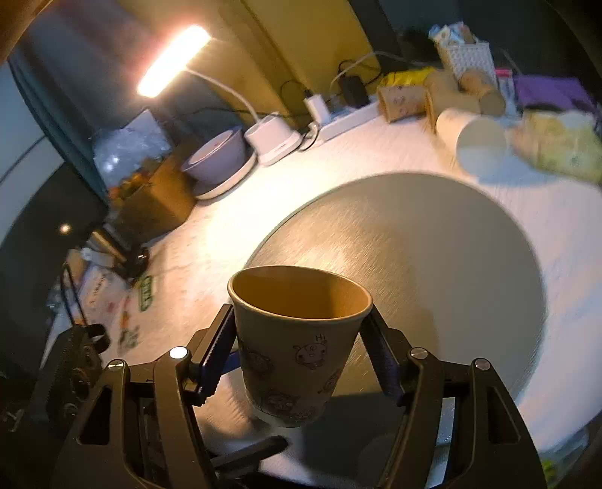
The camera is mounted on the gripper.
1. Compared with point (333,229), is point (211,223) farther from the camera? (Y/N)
Y
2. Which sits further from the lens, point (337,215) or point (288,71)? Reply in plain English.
The more distant is point (288,71).
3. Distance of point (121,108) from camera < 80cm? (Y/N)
Y
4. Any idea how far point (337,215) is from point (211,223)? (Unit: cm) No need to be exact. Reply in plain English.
Approximately 26cm.
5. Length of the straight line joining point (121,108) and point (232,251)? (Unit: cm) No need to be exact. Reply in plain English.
Straight line: 57cm.
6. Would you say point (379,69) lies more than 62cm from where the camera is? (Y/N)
N
